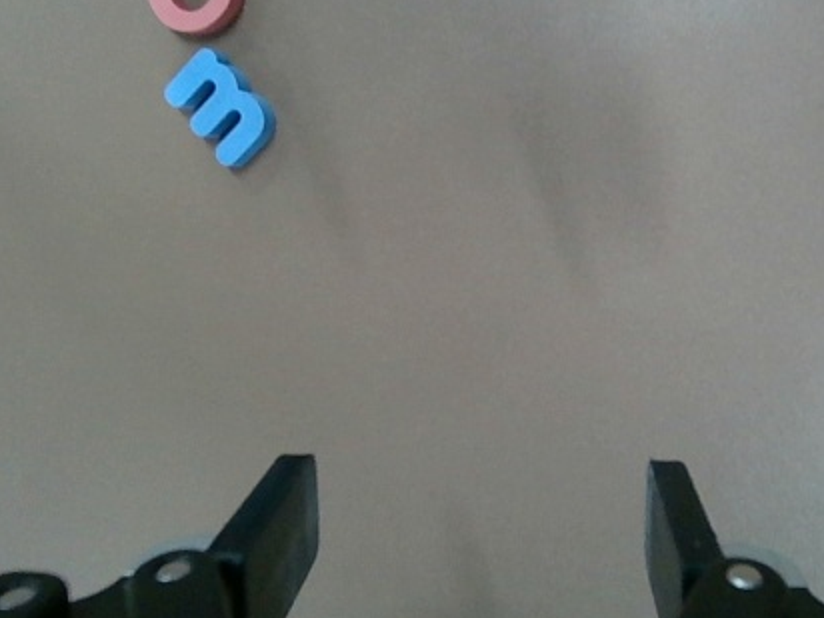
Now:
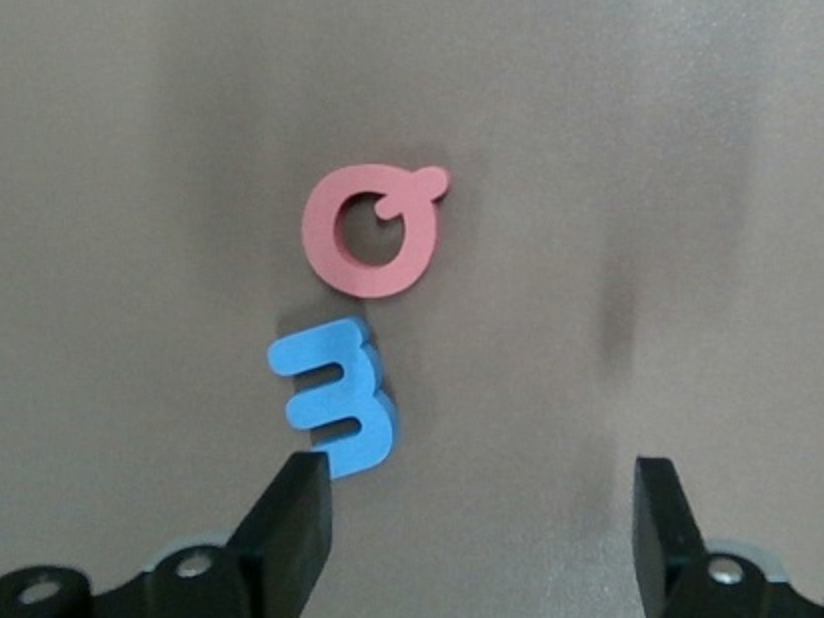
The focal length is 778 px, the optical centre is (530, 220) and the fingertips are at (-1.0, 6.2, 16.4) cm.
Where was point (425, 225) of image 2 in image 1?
out of view
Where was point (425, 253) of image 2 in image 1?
out of view
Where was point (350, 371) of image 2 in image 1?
[218, 82]
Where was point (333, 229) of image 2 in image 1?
out of view
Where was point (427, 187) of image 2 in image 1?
out of view
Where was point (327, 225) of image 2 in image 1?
out of view
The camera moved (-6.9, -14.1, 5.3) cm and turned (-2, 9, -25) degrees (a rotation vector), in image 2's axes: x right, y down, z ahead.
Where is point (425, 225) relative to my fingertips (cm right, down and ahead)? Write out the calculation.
In image 1: out of view, so can't triangulate
Estimated depth ≈ 18.5 cm
Right of the camera = (x − centre x) × depth ÷ focal length = (425 − 530) × 18.5 ÷ 778 = -2.5 cm
Down from the camera = (y − centre y) × depth ÷ focal length = (225 − 220) × 18.5 ÷ 778 = 0.1 cm
From the fingertips = (right, down, depth) − fingertips = (-2.5, 0.1, 18.5) − (-1.0, 6.2, 16.4) = (-1.5, -6.1, 2.1) cm
If I closed now, would that point be between the fingertips? no
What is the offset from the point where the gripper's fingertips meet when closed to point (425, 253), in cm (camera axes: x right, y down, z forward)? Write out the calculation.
In image 1: out of view, so can't triangulate
Estimated depth ≈ 18.6 cm
Right of the camera = (x − centre x) × depth ÷ focal length = (425 − 530) × 18.6 ÷ 778 = -2.5 cm
Down from the camera = (y − centre y) × depth ÷ focal length = (253 − 220) × 18.6 ÷ 778 = 0.8 cm
From the fingertips = (right, down, depth) − fingertips = (-2.5, 0.8, 18.6) − (-1.0, 6.2, 16.4) = (-1.5, -5.4, 2.2) cm
If I closed now, would that point be between the fingertips? no
